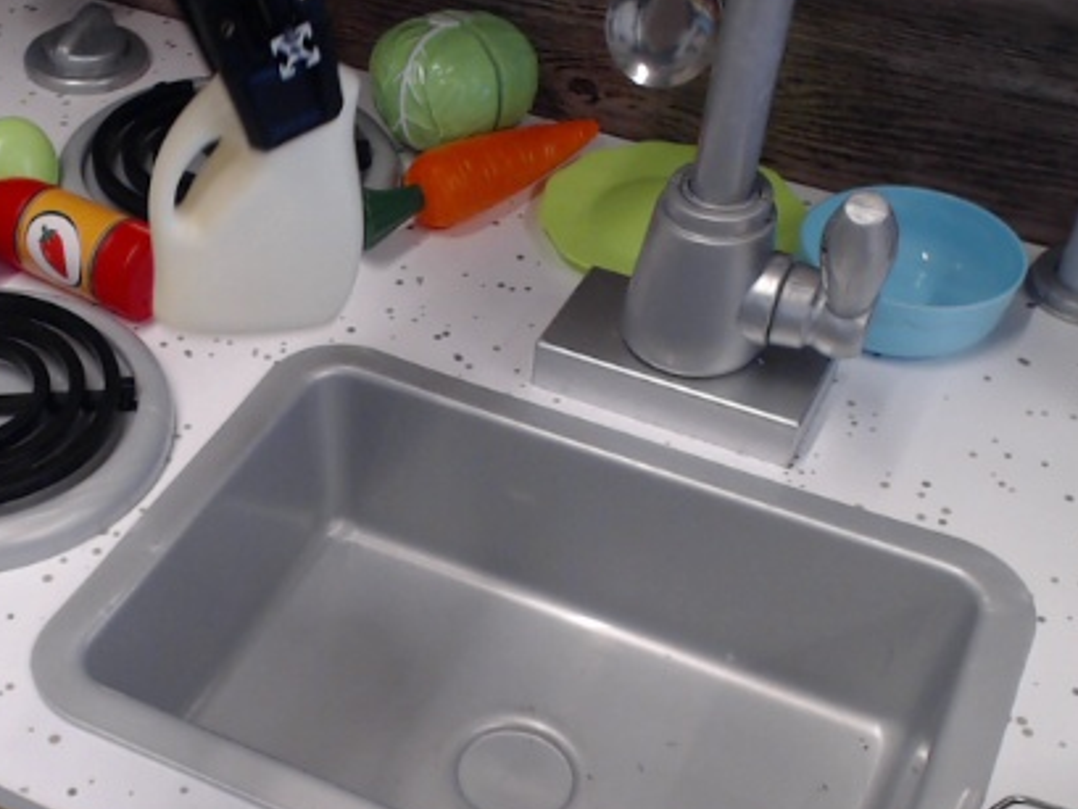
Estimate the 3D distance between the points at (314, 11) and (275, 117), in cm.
3.3
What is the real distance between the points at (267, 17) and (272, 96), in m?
0.041
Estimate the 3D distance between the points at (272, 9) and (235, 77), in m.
0.030
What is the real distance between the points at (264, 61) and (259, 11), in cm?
1.3
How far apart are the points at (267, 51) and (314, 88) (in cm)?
3.4
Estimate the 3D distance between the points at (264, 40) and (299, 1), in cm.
1.7
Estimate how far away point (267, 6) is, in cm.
35.8
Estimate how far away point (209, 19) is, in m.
0.376
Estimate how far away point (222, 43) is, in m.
0.378
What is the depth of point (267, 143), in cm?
40.5
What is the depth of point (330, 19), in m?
0.384
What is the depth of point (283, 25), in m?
0.361
